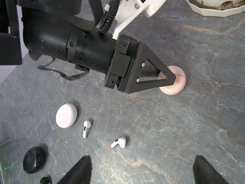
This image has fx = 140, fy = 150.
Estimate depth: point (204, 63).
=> Point (204, 63) lies at roughly 234 millimetres from the camera.
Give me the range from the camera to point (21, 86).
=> Point (21, 86) lies at roughly 482 millimetres from the camera.
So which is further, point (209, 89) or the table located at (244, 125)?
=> Between point (209, 89) and the table located at (244, 125), the greater distance from the camera belongs to point (209, 89).
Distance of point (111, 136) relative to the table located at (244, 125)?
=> The real-world distance between the table located at (244, 125) and point (111, 136) is approximately 219 millimetres.
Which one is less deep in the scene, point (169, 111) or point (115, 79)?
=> For point (169, 111) versus point (115, 79), closer to the camera is point (115, 79).
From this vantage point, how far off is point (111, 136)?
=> The distance from the camera to point (111, 136) is 283 millimetres.
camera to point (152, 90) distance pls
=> Relative to the camera, point (152, 90) sits at a depth of 268 millimetres.
